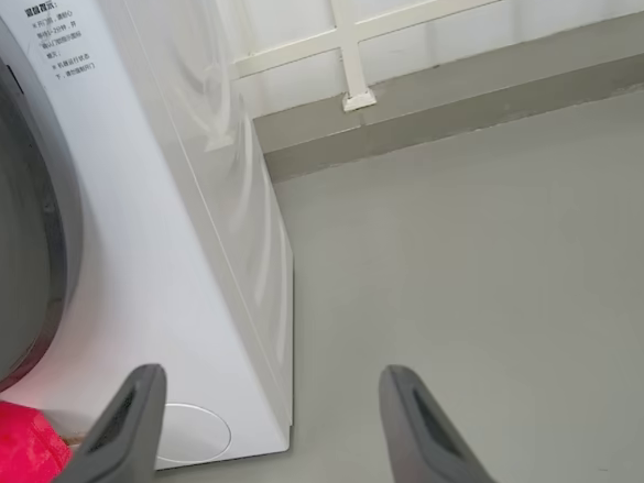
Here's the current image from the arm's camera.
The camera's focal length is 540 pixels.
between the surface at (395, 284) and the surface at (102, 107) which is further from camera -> The surface at (395, 284).
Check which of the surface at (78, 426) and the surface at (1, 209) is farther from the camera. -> The surface at (78, 426).
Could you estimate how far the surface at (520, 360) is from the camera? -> 24.6 inches.
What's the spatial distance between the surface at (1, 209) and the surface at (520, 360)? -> 21.4 inches.
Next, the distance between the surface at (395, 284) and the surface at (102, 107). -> 20.6 inches.
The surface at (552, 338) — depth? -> 25.3 inches.
